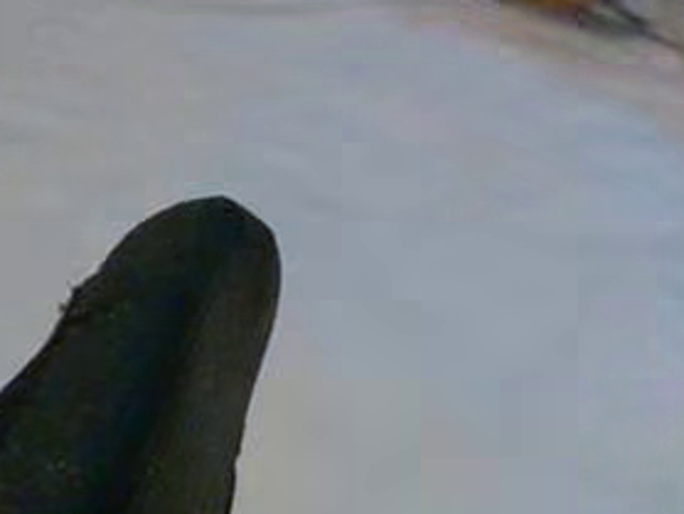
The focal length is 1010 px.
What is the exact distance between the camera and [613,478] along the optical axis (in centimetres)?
31.5

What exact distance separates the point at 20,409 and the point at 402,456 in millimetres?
287

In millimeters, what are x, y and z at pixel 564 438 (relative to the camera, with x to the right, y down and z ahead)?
(75, 61, 332)

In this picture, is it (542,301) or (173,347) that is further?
(542,301)

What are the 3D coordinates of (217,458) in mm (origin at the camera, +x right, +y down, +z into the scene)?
(-10, 17, 85)

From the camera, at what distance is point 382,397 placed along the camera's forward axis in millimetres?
369

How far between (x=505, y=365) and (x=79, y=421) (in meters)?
0.306

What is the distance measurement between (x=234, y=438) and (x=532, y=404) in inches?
10.50

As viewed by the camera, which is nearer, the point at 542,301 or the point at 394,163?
the point at 542,301

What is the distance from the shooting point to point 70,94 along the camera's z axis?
614mm

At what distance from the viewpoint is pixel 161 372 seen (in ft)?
0.234

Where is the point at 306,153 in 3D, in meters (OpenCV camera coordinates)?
(-0.017, -0.052, 0.499)

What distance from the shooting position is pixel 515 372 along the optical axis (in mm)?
358

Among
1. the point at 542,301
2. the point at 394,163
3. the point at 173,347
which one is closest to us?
the point at 173,347

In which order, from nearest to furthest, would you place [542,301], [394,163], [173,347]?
[173,347] < [542,301] < [394,163]

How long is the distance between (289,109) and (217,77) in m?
0.072

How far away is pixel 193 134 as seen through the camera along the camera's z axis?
54.3 centimetres

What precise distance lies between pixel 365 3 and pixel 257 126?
0.423 feet

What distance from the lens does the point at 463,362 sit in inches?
14.53

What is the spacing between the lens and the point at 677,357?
34.0cm

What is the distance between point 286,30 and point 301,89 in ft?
0.250

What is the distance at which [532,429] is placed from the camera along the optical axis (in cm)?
33.8
